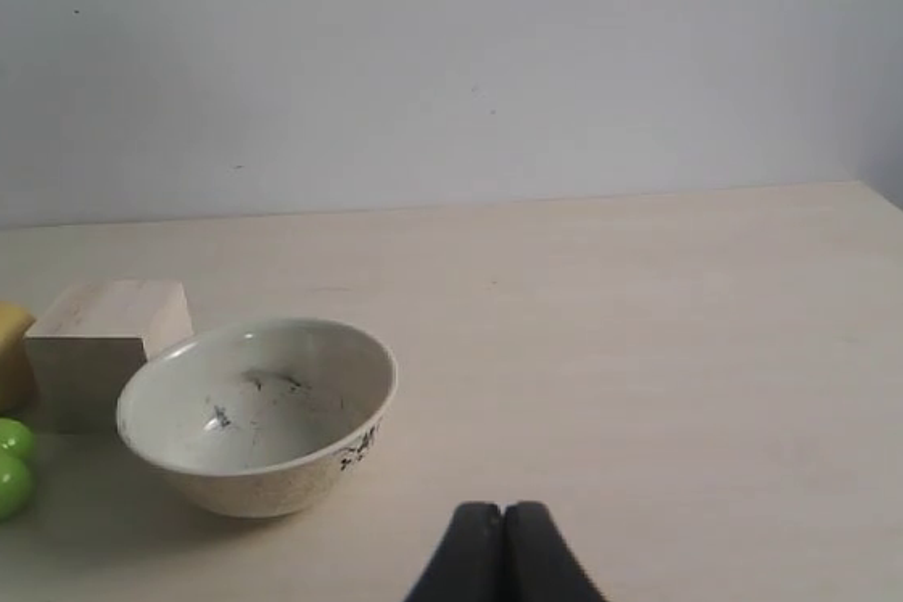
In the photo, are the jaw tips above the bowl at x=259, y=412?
No.
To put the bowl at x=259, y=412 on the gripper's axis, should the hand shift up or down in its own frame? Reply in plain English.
It's down in the gripper's frame.
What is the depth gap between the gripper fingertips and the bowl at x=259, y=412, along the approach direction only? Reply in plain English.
28.3 centimeters more.
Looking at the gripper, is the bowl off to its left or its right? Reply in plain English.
For the bowl, it's left.
